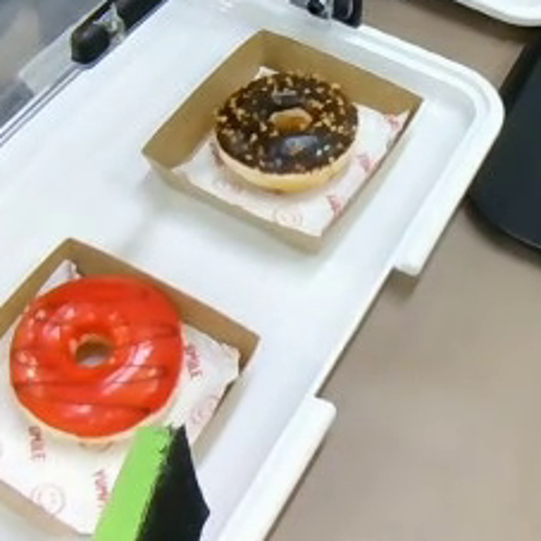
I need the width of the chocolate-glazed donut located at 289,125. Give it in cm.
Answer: 8.9
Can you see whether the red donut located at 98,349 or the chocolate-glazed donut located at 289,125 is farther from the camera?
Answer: chocolate-glazed donut
